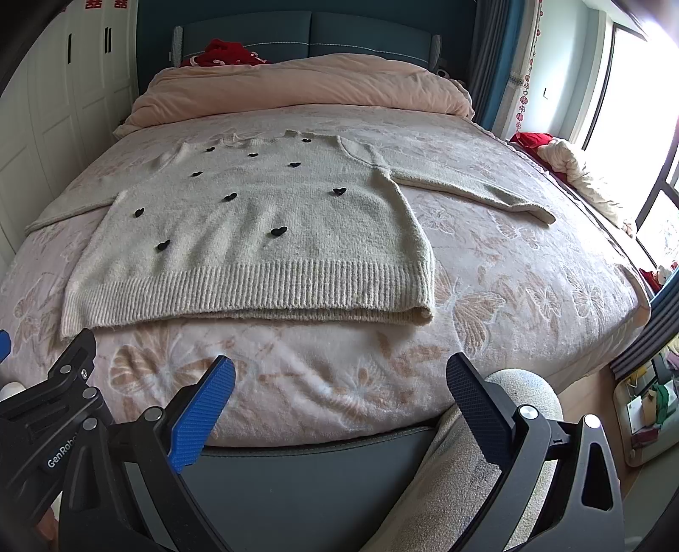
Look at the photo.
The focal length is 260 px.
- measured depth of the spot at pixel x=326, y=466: 19 cm
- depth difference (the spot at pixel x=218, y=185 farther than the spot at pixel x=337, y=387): 18 cm
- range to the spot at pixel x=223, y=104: 81 cm
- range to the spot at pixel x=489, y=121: 175 cm
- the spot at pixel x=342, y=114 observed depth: 88 cm
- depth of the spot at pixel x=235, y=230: 33 cm
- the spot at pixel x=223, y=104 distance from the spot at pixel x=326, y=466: 120 cm
